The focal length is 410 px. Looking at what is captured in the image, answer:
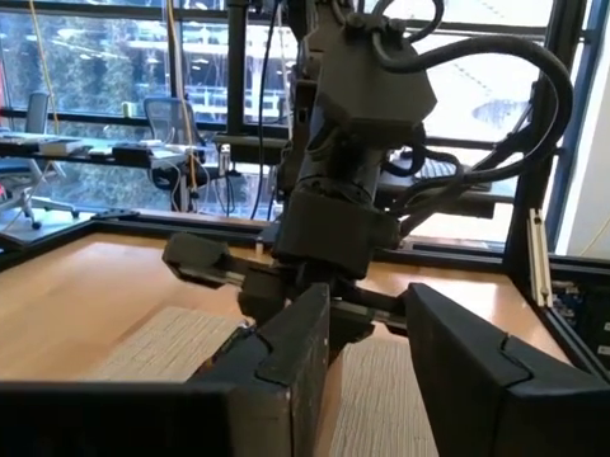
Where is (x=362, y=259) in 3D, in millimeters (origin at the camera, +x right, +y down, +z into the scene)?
(36, 19, 250)

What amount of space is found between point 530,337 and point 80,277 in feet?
1.912

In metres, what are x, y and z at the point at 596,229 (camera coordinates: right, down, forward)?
(1.954, 0.004, 2.603)

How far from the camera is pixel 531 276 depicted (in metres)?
0.560

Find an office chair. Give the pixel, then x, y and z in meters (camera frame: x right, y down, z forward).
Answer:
(170, 132), at (-0.937, -0.675, 2.964)

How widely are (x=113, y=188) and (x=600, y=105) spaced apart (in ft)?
11.715

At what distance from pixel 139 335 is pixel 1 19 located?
13.158ft

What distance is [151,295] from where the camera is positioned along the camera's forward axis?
1.761ft

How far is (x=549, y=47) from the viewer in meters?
0.563

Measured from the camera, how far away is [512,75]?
2.626 m

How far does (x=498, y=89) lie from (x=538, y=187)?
2.451m

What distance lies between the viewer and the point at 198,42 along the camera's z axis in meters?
3.095

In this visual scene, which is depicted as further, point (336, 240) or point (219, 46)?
point (219, 46)

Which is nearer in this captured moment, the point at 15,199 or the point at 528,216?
the point at 528,216

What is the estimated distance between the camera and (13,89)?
3483 millimetres

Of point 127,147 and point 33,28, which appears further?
point 33,28

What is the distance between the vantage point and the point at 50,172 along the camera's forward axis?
3.513 metres

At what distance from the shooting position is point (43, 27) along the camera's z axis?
3.307 m
